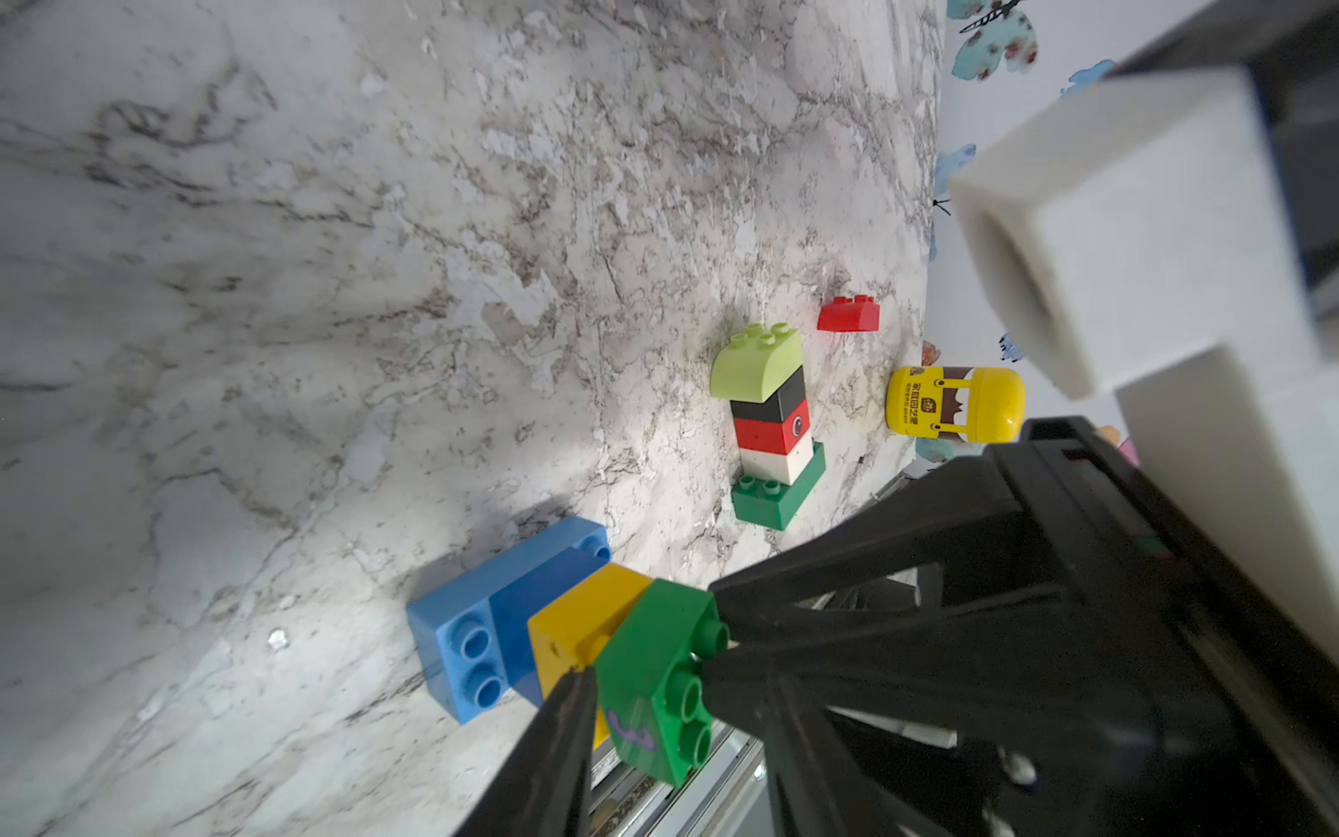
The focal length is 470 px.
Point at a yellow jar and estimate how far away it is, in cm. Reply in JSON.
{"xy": [969, 402], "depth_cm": 46.3}
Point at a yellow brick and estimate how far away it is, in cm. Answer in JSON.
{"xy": [574, 626], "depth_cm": 11.8}
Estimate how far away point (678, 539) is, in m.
0.24
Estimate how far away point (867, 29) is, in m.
0.39
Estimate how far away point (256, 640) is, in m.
0.11
